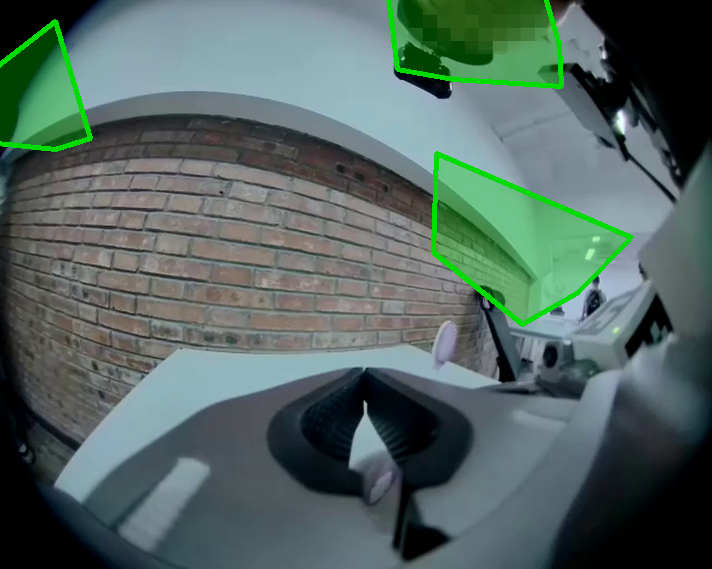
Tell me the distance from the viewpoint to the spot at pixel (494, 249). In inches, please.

43.0 inches

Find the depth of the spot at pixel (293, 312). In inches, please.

18.0 inches

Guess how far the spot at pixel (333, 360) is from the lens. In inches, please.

18.1 inches

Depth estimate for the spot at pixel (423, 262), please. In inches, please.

27.3 inches

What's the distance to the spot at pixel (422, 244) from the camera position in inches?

27.1 inches

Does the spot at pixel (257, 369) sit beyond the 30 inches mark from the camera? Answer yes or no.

No

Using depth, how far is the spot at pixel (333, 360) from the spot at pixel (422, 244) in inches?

22.6 inches

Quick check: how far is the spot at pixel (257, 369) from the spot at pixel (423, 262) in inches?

27.4 inches

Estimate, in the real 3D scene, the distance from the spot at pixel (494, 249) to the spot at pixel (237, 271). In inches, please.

62.0 inches

